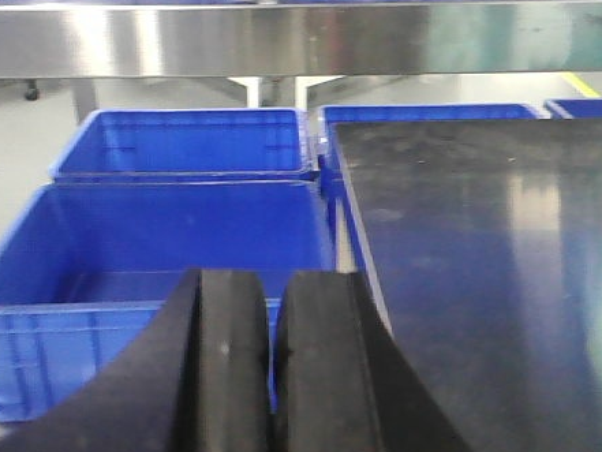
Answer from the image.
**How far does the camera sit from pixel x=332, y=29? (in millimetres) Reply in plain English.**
Along the camera's viewing axis, pixel x=332, y=29 is 543 millimetres out.

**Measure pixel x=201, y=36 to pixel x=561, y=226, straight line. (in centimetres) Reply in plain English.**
The straight-line distance between pixel x=201, y=36 and pixel x=561, y=226 is 30.3 centimetres.

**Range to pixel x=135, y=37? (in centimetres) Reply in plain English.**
The estimated depth of pixel x=135, y=37 from the camera is 52.9 centimetres.

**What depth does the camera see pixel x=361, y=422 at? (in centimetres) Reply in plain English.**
The depth of pixel x=361, y=422 is 8.2 centimetres.

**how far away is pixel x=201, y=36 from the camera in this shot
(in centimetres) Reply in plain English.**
In camera coordinates, pixel x=201, y=36 has a depth of 53.5 centimetres.

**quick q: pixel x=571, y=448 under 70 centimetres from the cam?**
yes

